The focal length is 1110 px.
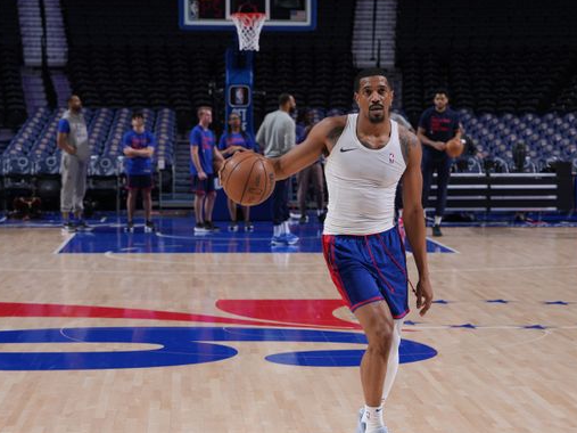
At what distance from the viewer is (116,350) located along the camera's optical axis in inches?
260

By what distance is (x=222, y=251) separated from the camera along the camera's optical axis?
1219 cm

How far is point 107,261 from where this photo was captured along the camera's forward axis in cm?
1124

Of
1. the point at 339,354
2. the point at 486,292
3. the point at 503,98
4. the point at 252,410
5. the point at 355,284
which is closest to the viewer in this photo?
the point at 355,284

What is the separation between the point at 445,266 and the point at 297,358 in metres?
4.76

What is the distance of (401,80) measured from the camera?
2673 cm

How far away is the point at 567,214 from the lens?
17.2m

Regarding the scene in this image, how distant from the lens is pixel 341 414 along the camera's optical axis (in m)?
4.99

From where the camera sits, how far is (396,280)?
4377 millimetres

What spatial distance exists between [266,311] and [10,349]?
79.6 inches

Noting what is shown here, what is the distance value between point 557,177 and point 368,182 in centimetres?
1242

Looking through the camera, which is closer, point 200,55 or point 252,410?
point 252,410

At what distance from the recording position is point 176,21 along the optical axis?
29963 millimetres

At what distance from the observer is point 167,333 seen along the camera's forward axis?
7162 mm

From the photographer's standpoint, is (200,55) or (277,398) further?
(200,55)

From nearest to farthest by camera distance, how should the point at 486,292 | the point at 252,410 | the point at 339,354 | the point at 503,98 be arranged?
1. the point at 252,410
2. the point at 339,354
3. the point at 486,292
4. the point at 503,98

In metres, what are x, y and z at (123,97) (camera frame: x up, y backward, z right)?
(2.64, -24.99, -3.66)

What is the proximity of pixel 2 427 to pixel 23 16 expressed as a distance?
90.0 ft

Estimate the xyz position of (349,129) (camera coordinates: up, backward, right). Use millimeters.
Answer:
(344, -4388, 243)

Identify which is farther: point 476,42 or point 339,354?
point 476,42

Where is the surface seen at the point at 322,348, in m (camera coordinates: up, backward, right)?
(-0.79, -6.63, 0.20)

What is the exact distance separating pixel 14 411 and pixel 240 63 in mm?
12496

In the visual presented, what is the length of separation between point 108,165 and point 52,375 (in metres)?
13.4
